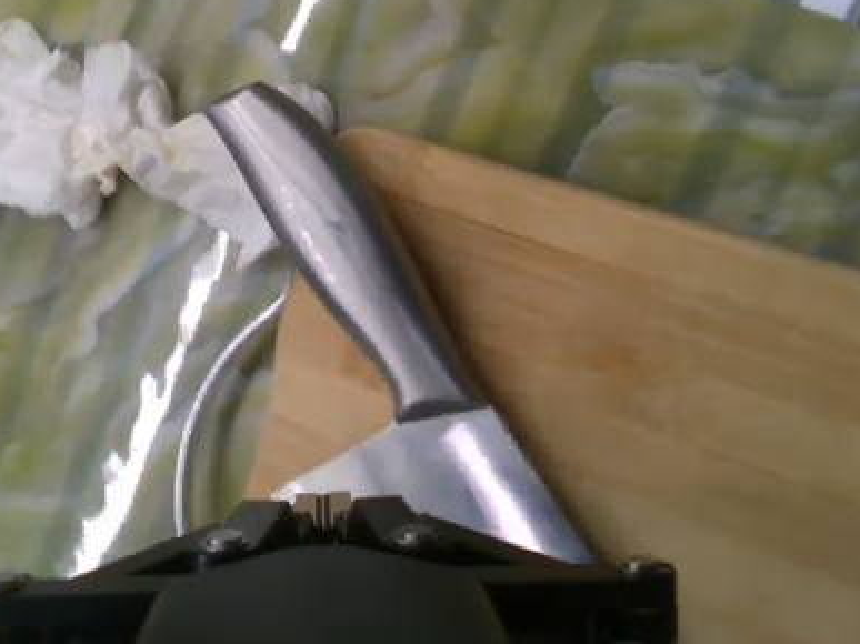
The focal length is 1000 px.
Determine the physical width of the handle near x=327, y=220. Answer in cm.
Maybe 3 cm.

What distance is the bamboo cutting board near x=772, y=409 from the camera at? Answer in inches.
Roughly 10 in from the viewpoint.

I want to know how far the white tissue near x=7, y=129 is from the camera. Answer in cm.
It's about 36 cm away.

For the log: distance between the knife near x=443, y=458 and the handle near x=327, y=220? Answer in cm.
Roughly 7 cm.

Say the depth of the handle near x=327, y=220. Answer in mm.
That's 282 mm.

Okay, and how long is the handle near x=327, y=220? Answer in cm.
Probably 11 cm.

